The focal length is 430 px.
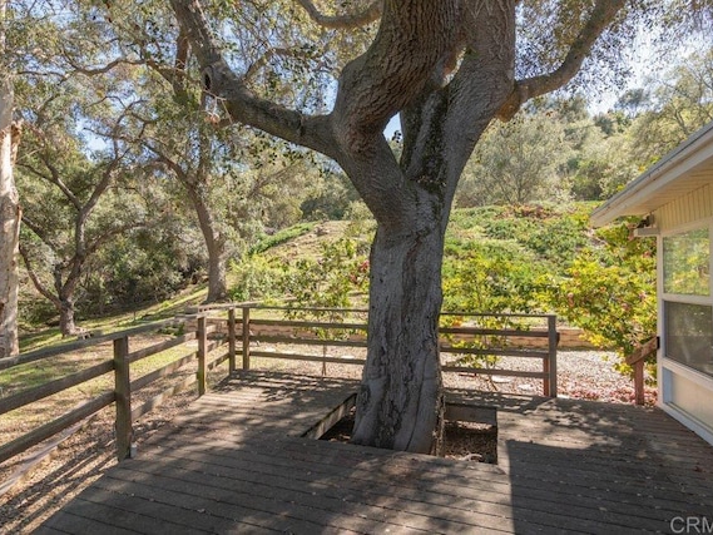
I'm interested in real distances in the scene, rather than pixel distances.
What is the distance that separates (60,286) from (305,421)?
10.8 metres

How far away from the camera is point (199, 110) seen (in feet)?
17.5

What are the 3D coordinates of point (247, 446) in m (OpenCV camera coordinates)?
(-0.89, 1.47, 3.51)

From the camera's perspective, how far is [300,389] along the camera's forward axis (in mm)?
5082

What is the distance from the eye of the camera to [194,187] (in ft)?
35.7

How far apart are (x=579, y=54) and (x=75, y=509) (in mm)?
6197

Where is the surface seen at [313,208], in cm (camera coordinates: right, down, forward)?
(-319, -437, 3199)

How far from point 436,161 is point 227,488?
3120 mm

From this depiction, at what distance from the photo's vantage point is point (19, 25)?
19.9ft

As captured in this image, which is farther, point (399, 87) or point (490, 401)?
point (490, 401)

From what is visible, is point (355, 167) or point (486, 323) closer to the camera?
point (355, 167)

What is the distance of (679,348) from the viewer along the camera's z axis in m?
4.30

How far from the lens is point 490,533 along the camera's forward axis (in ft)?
7.84

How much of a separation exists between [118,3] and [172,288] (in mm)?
12237

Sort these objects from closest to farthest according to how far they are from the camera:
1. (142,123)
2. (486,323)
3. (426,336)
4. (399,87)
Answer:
1. (399,87)
2. (426,336)
3. (486,323)
4. (142,123)

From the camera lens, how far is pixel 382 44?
2.97 meters

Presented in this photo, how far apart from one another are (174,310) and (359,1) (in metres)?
10.3

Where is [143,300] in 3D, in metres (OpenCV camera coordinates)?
(-8.44, 1.29, 16.88)

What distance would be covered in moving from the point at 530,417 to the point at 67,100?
1097cm

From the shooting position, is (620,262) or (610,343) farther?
(620,262)

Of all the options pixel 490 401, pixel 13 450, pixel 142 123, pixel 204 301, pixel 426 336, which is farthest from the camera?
pixel 204 301

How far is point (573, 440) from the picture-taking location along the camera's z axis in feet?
12.1

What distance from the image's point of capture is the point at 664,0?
596 cm
